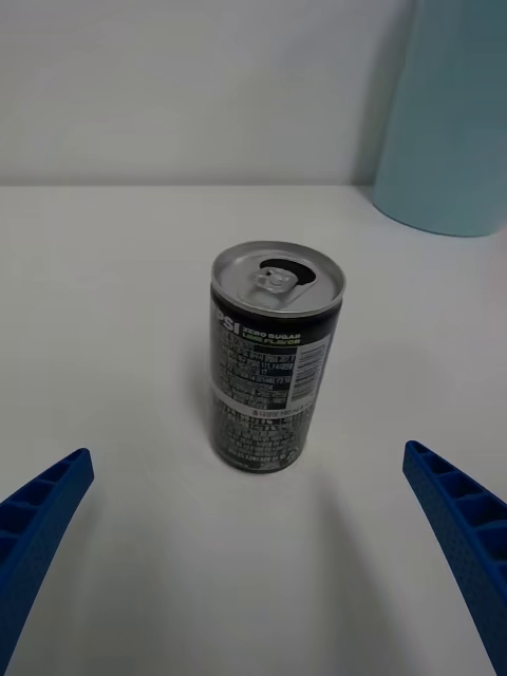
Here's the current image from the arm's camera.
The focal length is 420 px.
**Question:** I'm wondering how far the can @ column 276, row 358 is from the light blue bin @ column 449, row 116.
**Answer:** 0.354m

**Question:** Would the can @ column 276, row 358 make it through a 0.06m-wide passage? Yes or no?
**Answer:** yes

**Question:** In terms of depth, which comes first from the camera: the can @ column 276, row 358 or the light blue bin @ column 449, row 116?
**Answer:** the can

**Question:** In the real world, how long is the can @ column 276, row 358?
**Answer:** 0.106m

